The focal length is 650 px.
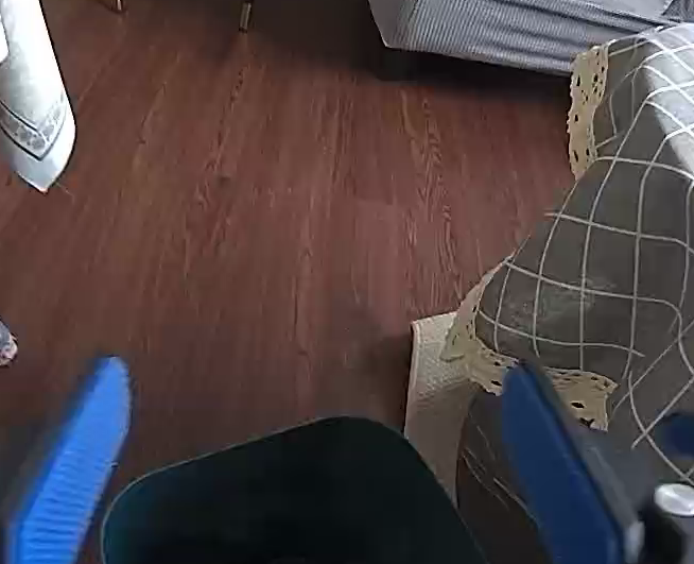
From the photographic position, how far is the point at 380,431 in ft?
1.473

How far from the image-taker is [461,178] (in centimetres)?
112.5

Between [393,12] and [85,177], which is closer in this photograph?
[85,177]

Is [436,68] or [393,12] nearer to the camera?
[393,12]

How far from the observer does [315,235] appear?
966 millimetres

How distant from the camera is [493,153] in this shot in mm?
1194

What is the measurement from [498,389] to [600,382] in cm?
8.2

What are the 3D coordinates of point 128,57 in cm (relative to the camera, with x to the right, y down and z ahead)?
(-43.3, -43.8, 118.8)

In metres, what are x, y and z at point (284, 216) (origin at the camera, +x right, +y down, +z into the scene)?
(-0.094, -0.099, 0.980)

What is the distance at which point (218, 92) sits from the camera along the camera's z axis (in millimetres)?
1160

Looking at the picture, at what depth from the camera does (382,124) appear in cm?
118.6

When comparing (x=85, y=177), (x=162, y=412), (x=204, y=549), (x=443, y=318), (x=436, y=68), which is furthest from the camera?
(x=436, y=68)

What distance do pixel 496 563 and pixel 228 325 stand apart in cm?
45.0

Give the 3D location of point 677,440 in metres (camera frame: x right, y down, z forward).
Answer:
(0.122, 0.062, 0.215)

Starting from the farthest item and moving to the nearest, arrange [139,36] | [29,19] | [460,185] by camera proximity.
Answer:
[139,36]
[460,185]
[29,19]

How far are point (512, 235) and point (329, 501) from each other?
25.54 inches

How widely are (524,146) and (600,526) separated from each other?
1227 mm

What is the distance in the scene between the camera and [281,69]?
4.101 ft

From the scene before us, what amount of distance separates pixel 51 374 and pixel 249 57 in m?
0.802

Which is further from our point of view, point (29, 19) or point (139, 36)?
point (139, 36)

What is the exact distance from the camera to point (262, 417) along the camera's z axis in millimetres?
753

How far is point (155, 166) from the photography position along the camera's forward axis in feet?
3.267

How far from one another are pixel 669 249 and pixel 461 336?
19.5 cm
